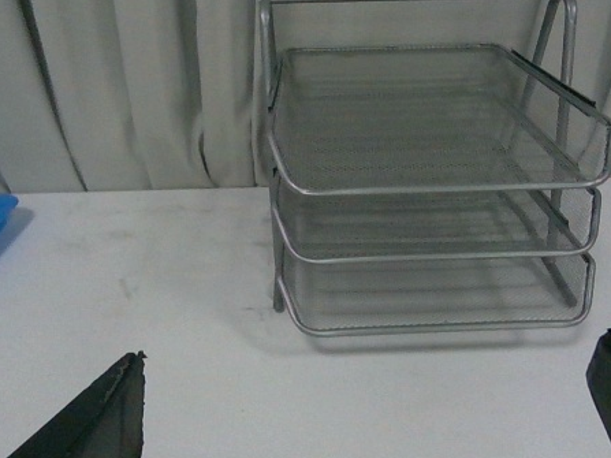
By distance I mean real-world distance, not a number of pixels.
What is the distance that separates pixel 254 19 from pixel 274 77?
0.13m

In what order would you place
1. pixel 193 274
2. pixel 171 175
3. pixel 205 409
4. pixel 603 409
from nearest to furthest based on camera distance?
pixel 603 409
pixel 205 409
pixel 193 274
pixel 171 175

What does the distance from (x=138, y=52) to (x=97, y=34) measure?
0.183 ft

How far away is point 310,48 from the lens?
661 millimetres

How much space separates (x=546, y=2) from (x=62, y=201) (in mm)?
660

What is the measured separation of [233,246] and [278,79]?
20.1cm

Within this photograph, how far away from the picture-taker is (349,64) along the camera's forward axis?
67.3 cm

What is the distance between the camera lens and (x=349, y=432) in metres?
0.41

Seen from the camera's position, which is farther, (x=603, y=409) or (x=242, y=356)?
(x=242, y=356)

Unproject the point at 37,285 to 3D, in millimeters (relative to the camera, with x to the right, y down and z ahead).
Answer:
(-285, 60, 574)

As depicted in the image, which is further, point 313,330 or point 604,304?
point 604,304

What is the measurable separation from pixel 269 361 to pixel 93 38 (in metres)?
0.44

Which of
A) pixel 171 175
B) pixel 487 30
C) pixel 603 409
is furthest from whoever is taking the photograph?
pixel 171 175

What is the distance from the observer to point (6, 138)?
2.300 feet

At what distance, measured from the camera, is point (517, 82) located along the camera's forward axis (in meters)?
0.66

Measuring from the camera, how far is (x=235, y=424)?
0.42 metres

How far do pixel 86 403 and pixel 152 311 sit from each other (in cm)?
47.0

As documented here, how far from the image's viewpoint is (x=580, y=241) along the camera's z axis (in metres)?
0.44

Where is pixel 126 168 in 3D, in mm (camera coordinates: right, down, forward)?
(-241, -81, 730)

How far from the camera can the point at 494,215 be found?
679 millimetres

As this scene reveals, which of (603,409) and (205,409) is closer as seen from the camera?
(603,409)

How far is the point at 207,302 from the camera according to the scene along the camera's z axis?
54.5cm

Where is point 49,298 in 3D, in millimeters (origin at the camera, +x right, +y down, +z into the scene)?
(-262, 71, 553)
